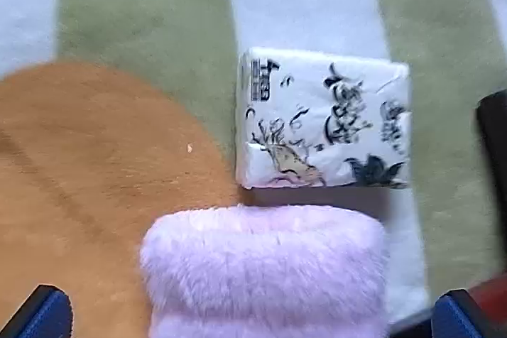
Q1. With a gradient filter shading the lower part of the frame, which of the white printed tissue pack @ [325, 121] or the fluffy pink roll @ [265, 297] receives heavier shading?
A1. the fluffy pink roll

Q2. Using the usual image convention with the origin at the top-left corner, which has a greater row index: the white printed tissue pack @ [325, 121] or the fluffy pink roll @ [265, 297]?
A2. the fluffy pink roll

